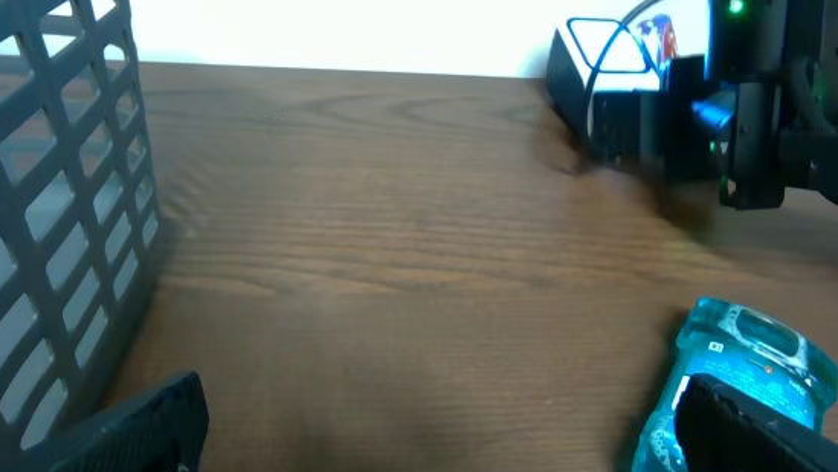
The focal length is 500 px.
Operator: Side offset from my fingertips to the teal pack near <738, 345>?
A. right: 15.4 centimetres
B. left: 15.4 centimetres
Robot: A
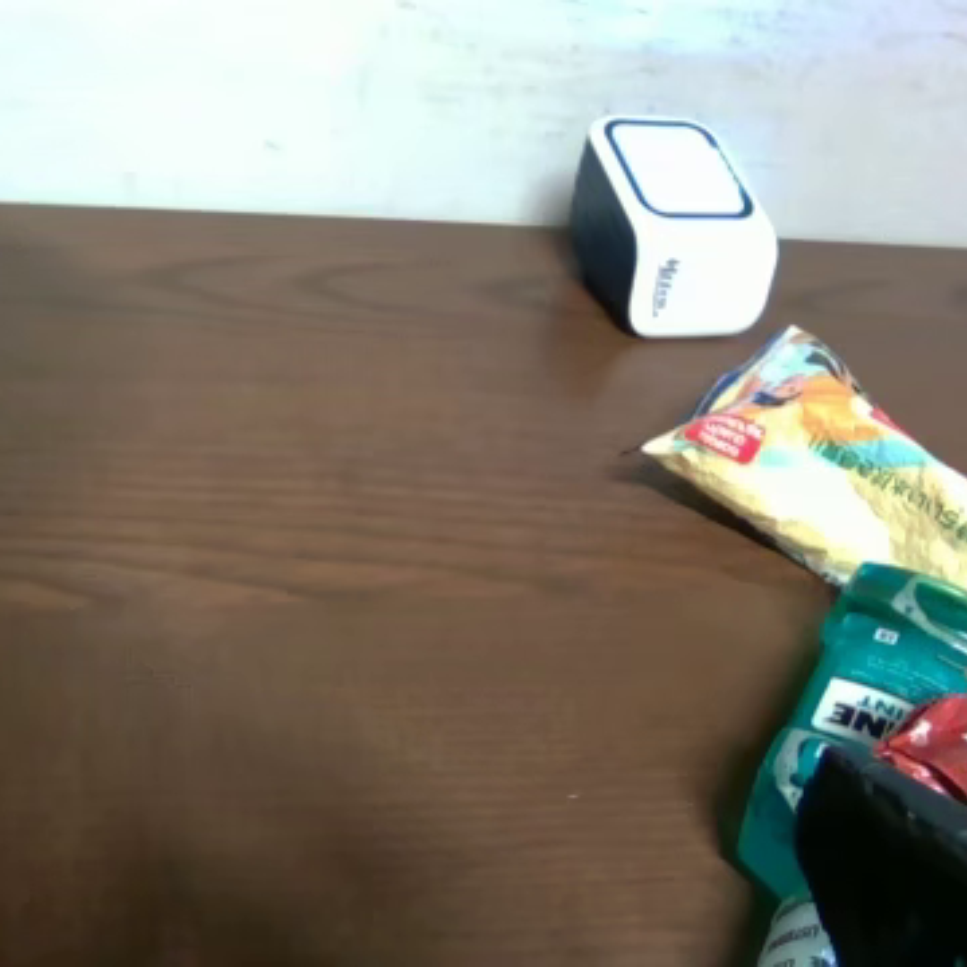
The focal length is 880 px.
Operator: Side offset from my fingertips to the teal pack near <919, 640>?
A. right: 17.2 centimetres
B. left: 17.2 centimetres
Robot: A
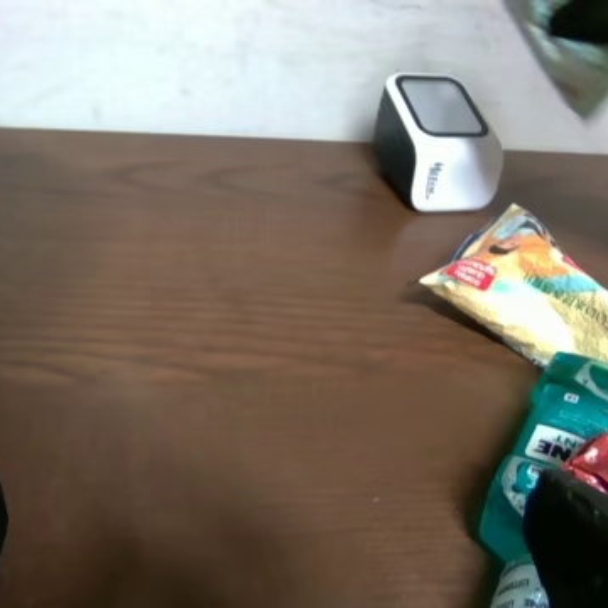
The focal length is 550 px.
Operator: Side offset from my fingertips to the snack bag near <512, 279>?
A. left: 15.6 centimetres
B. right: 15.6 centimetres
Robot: B
